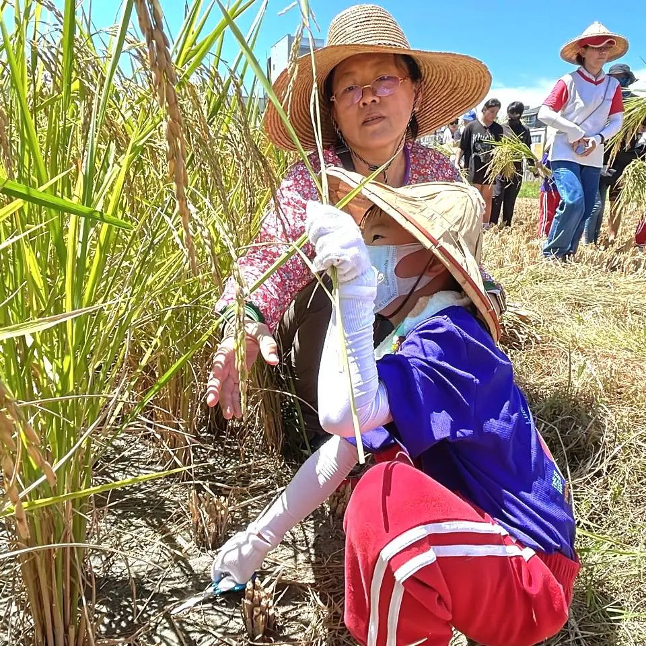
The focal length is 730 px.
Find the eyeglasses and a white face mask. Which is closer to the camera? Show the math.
Eyeglasses: at (375, 86), depth ≈ 122.5 cm
White face mask: at (389, 272), depth ≈ 110.5 cm
Comparison: 110.5 < 122.5
Closer to the camera: white face mask
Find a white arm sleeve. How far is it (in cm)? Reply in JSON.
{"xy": [356, 366], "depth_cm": 90.3}
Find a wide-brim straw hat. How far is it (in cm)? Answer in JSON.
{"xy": [431, 226], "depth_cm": 101.6}
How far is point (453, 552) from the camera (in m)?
0.870
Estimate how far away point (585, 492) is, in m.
1.336
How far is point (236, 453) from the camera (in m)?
1.420
